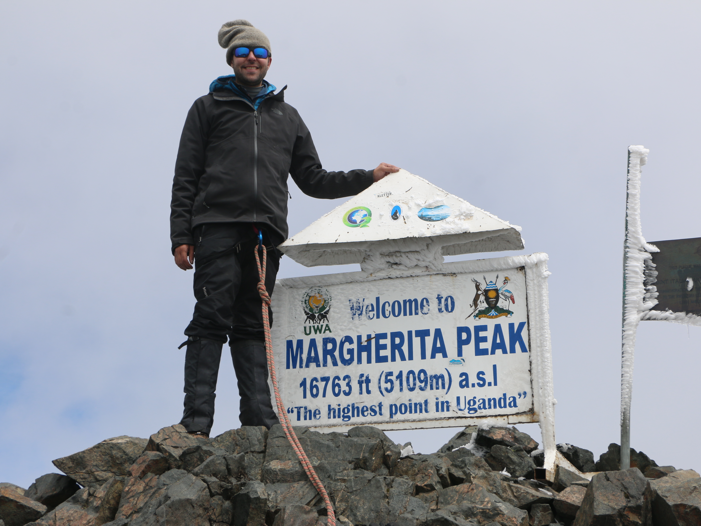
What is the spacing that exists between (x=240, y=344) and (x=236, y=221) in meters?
0.85

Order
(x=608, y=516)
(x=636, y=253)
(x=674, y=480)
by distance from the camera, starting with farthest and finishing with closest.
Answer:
(x=636, y=253), (x=674, y=480), (x=608, y=516)

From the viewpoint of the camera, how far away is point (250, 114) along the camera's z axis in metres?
5.14

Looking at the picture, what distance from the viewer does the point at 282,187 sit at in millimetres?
5229

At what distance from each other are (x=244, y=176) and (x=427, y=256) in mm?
1382

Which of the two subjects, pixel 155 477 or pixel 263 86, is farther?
pixel 263 86

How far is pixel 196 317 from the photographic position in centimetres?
483

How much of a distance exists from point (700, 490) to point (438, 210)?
241 cm

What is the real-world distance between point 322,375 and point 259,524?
1812 millimetres

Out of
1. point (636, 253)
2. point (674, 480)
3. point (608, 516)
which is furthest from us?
point (636, 253)

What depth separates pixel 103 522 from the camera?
394 centimetres

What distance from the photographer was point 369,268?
5.42 m

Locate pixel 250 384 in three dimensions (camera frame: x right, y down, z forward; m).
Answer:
(-0.66, 0.80, 5.02)

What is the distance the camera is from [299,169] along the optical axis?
561 centimetres

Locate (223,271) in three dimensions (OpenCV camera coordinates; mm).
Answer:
(-808, 53, 4818)

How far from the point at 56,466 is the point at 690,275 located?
4.04 m

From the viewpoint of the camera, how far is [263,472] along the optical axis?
4.00m

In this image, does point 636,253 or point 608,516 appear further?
point 636,253

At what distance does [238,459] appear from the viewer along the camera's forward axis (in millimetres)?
4060

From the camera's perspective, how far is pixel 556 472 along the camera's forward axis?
15.1 ft

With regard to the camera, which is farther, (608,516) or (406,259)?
(406,259)

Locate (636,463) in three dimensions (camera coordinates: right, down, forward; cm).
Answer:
(184, 129, 485)

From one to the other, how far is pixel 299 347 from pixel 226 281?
867mm
